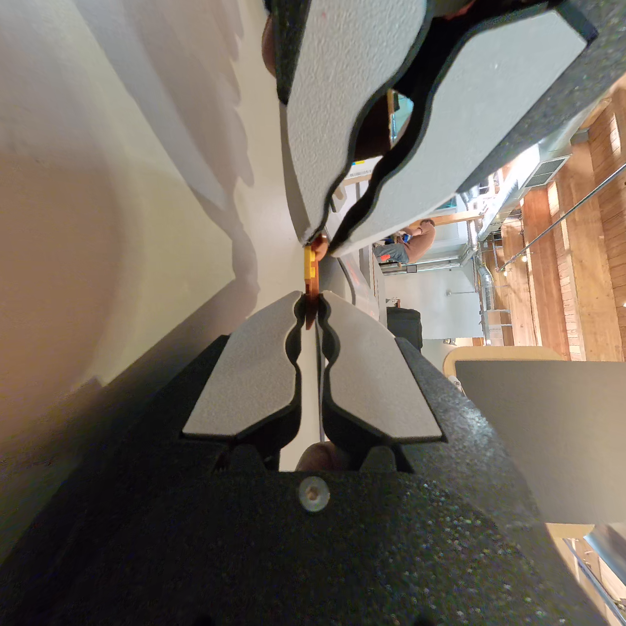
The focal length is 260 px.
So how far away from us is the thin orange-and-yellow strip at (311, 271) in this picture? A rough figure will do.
Approx. 13 cm
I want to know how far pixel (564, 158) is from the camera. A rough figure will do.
Approx. 324 cm
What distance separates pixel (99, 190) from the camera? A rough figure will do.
Approx. 8 cm
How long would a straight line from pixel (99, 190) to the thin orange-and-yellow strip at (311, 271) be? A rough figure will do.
Approx. 8 cm
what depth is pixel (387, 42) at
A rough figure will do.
Approx. 7 cm
